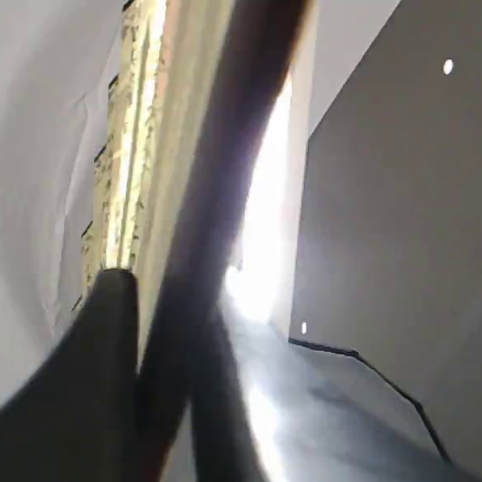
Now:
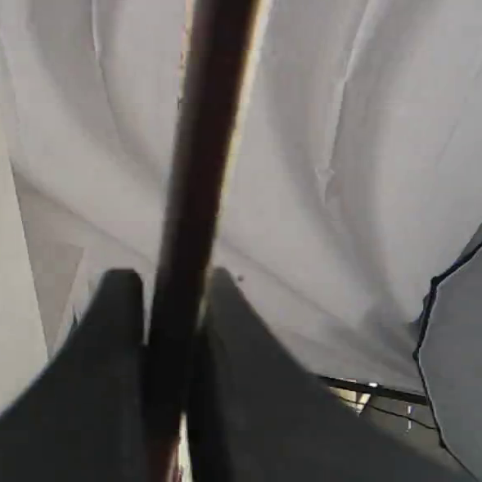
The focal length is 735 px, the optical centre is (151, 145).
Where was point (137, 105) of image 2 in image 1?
out of view
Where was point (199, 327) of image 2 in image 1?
on the gripper
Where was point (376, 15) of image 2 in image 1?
[86, 157]
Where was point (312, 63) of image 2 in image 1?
[32, 201]
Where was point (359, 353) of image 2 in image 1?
out of view
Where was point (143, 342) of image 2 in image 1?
on the gripper
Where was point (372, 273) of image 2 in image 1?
hidden
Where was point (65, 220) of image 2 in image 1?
out of view
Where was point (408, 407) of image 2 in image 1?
out of view
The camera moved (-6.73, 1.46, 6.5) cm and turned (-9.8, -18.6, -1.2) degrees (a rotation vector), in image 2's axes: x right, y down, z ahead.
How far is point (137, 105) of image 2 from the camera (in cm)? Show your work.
Same point in image 1: out of view, so can't triangulate
Estimated depth ~ 167.4 cm
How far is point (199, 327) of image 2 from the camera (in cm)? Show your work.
Same point in image 1: it moves with the camera, so can't triangulate
Estimated depth ~ 9.5 cm
